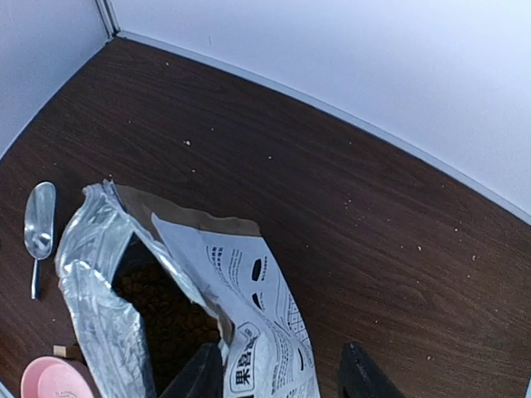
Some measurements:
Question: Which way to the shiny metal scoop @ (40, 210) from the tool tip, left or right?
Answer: That's left.

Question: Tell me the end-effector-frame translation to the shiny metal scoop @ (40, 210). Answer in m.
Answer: It's 0.355 metres left, 0.085 metres down and 0.262 metres forward in the gripper's frame.

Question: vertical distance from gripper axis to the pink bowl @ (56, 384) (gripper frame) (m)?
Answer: Roughly 0.271 metres down.

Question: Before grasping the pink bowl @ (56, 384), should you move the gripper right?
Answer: no

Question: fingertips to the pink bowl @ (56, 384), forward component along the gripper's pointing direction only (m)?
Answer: The pink bowl @ (56, 384) is 0.096 metres ahead.

